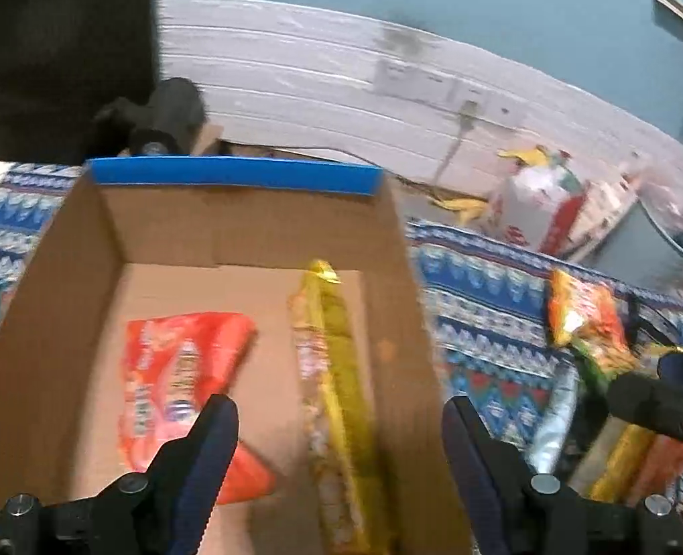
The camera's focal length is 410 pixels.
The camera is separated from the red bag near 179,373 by 9.3 inches.
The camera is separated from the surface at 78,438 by 9.1 inches.
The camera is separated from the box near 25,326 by 7.3 inches.
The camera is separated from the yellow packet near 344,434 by 9.1 inches.
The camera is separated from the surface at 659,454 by 8.9 inches.
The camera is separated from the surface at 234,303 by 13.0 inches.
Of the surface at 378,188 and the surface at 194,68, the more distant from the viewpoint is the surface at 194,68.
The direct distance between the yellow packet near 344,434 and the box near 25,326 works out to 7.9 inches.
